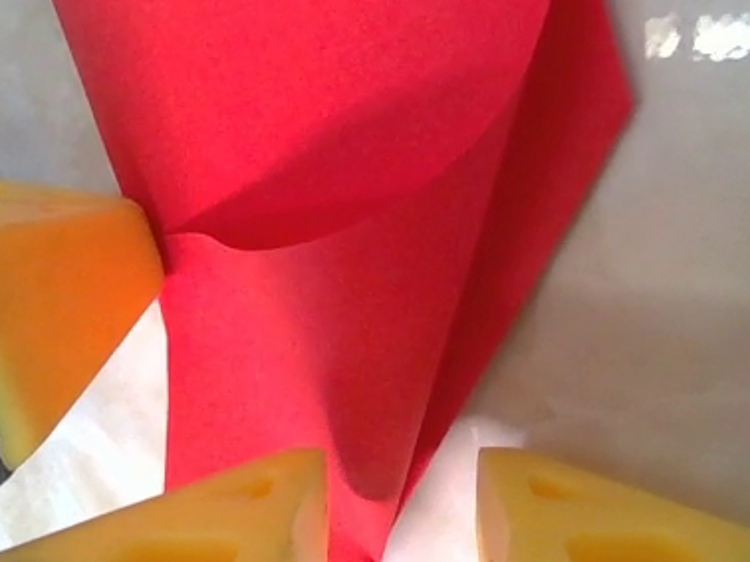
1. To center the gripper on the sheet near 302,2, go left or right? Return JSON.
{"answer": "left"}
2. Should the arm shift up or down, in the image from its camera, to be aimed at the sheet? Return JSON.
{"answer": "up"}
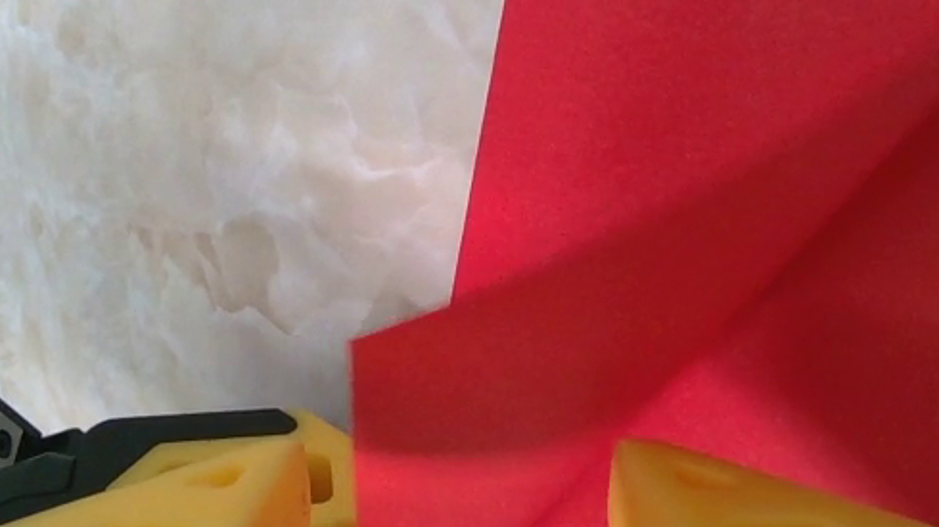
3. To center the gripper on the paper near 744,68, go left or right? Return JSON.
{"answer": "right"}
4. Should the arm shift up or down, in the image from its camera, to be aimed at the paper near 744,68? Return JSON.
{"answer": "up"}
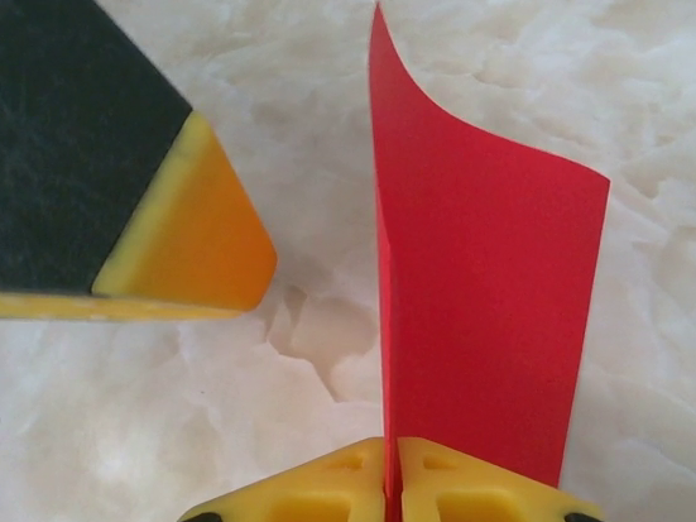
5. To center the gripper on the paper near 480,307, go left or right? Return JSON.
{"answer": "right"}
